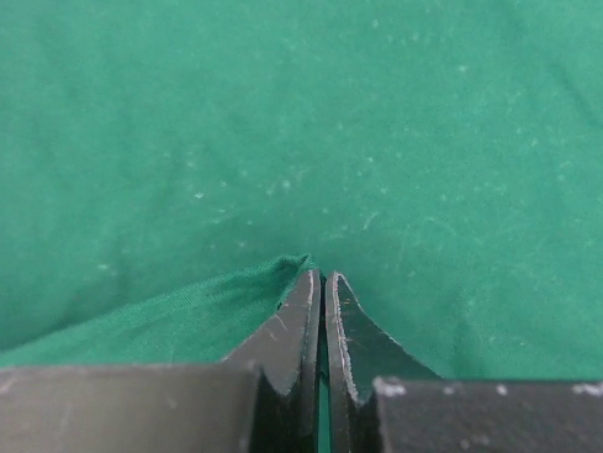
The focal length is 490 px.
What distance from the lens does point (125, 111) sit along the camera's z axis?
0.693 feet

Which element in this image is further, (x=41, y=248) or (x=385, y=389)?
(x=41, y=248)

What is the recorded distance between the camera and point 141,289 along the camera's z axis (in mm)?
204

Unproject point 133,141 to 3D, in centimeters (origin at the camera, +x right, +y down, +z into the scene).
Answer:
(-7.1, -3.6, 21.0)

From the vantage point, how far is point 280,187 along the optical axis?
0.662 feet

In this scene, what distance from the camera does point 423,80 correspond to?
198mm

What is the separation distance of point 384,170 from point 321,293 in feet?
0.281

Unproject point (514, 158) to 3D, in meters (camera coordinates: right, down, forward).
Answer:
(0.087, -0.028, 0.192)

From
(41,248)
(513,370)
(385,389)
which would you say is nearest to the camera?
(385,389)

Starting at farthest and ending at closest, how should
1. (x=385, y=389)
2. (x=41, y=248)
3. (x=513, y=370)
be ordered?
1. (x=41, y=248)
2. (x=513, y=370)
3. (x=385, y=389)

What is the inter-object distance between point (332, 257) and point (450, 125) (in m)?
0.073

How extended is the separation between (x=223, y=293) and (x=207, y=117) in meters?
0.074

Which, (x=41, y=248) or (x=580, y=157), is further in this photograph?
(x=41, y=248)

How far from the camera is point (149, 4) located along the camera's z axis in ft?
0.701

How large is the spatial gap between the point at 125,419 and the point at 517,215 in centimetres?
18.7

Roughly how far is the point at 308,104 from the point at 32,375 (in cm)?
18.0

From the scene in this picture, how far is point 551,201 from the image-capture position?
189 millimetres

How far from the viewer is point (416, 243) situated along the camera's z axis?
19.4cm

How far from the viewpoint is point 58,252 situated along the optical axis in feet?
0.687

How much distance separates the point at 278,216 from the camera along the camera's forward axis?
20.1 cm

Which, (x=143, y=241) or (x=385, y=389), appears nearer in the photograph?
(x=385, y=389)

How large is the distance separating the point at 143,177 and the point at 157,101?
0.033 metres

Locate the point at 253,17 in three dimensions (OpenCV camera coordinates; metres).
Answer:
(-0.020, -0.089, 0.208)
